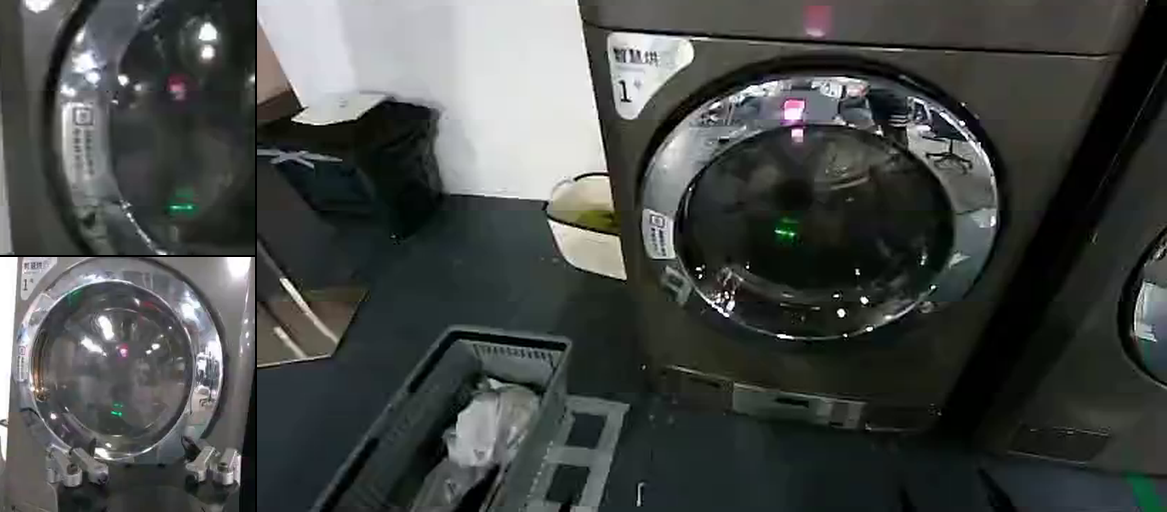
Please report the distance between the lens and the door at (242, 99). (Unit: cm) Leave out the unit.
79.4
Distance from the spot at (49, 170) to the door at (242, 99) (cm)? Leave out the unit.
33.5
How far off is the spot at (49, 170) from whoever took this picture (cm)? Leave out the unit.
68.3
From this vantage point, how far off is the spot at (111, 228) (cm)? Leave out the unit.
67.7
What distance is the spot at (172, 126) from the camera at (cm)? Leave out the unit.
77.4
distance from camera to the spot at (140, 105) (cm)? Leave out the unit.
75.0
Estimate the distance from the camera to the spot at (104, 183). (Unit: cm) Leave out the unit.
67.1
